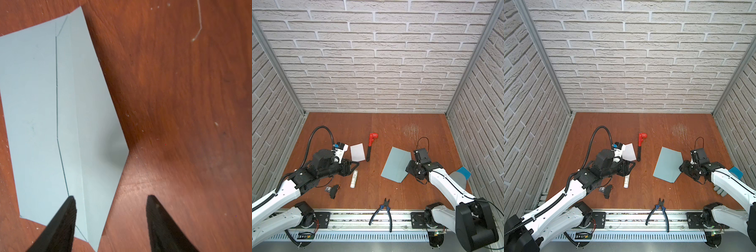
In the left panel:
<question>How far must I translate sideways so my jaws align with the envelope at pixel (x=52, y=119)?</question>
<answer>left: 61 mm</answer>
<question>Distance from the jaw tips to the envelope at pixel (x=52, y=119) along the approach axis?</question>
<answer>79 mm</answer>
